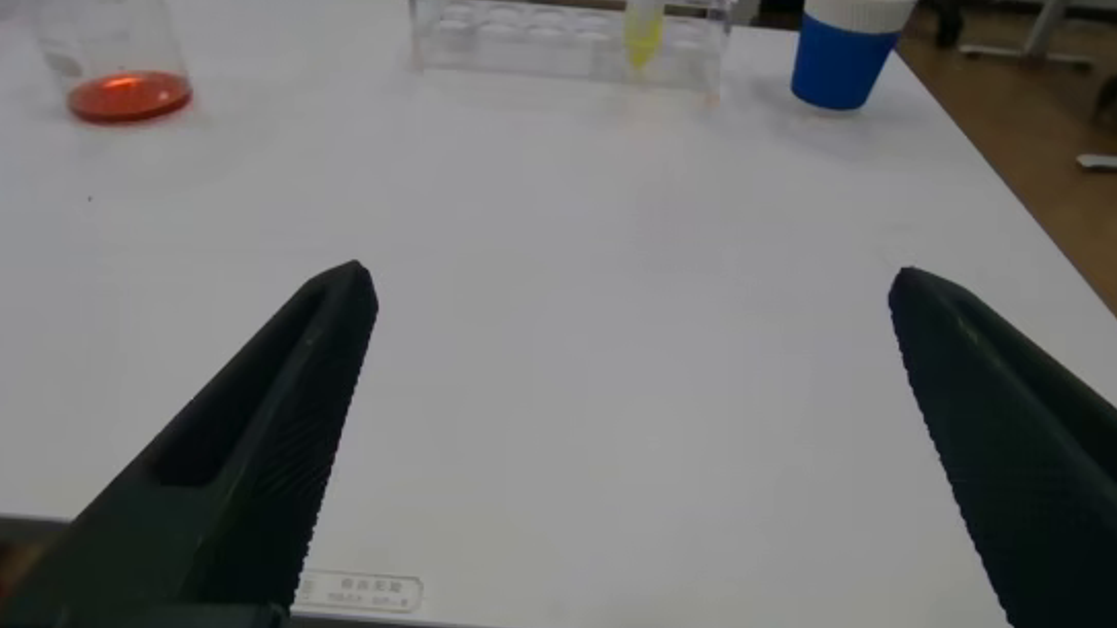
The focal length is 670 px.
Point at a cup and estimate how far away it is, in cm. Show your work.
Pixel: (860, 1)
Endpoints: (801, 31), (893, 46)
Size in the image = √((893 − 801)² + (46 − 31)²) = 93 px
Actual size ≈ 6.4 cm
Depth = focal length × actual size ÷ size in the image = 670 × 6.4 ÷ 93 = 46.1 cm
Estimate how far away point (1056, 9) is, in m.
2.588
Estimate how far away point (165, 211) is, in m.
0.365
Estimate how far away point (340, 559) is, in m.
0.225
